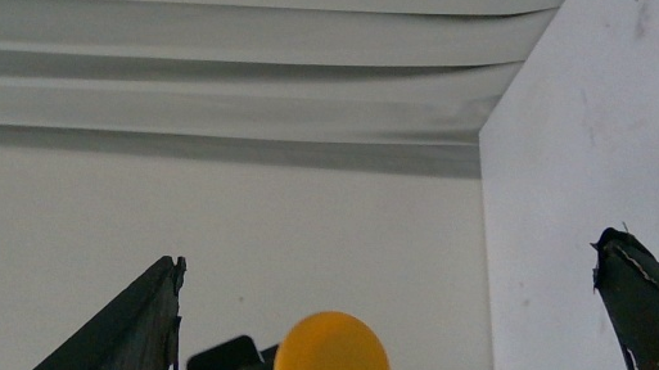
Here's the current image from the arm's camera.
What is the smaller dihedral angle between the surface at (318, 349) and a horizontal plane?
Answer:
72°
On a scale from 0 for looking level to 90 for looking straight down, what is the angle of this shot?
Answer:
1°
